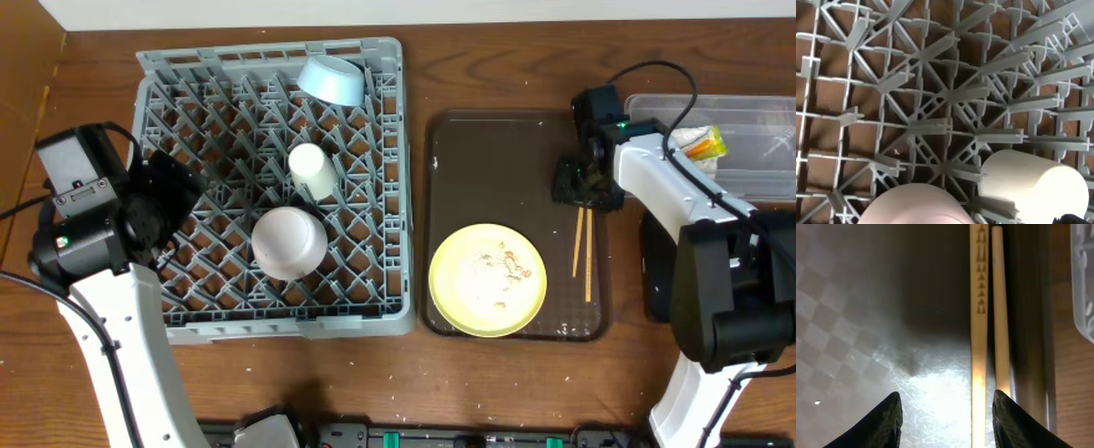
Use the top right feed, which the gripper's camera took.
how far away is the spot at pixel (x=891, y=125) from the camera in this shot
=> The z-distance from the camera to the spot at pixel (x=891, y=125) is 329 mm.
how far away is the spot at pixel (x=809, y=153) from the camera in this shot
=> The z-distance from the camera to the spot at pixel (x=809, y=153) is 302 mm.
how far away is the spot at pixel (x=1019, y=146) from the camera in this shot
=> The z-distance from the camera to the spot at pixel (x=1019, y=146) is 389 mm.
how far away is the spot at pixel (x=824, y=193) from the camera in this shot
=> The z-distance from the camera to the spot at pixel (x=824, y=193) is 302 mm.
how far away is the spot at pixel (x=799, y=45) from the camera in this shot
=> The z-distance from the camera to the spot at pixel (x=799, y=45) is 310 mm.
